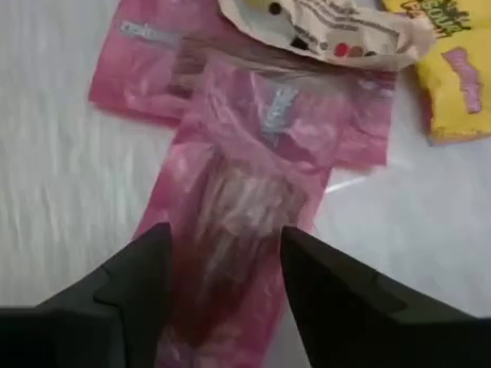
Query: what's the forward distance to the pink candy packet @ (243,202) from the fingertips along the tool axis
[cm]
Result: Roughly 0.9 cm.
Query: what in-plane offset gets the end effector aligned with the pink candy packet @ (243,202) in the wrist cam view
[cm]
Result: Roughly 0.5 cm right and 0.7 cm up.
